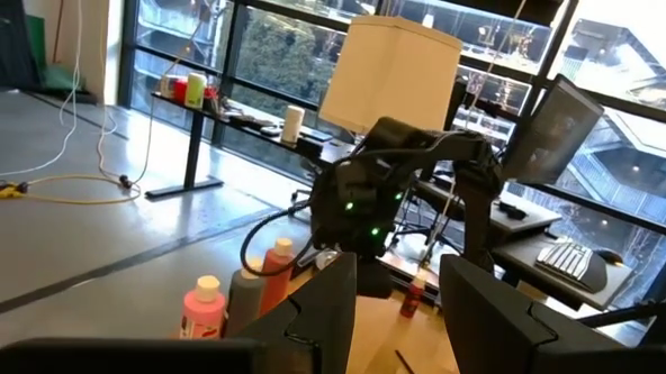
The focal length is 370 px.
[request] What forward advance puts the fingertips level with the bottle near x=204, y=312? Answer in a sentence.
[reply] That'd be 0.280 m.
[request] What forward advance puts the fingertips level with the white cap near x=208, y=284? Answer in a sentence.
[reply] That'd be 0.297 m.
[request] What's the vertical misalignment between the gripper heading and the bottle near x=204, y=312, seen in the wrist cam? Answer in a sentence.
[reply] Jog 0.223 m down.
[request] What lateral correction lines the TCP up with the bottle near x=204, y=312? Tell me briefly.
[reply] Best guess: 0.209 m to the left.
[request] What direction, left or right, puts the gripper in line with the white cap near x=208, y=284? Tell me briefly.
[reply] Left for the white cap near x=208, y=284.
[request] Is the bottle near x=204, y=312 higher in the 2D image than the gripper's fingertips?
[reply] No.
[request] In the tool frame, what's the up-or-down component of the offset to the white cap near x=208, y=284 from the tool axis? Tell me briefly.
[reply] Target offset 0.193 m down.
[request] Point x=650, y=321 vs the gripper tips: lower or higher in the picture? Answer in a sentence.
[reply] Point x=650, y=321 is lower in the picture.
